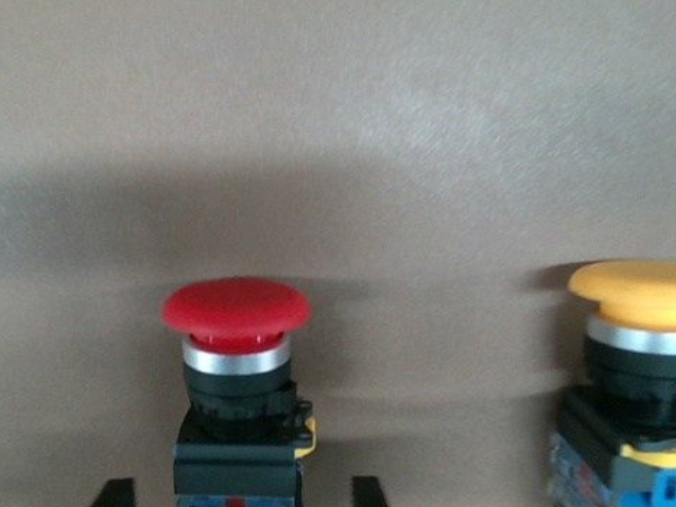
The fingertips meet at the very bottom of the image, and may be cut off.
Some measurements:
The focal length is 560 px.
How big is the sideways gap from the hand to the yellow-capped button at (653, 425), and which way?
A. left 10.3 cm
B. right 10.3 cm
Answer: B
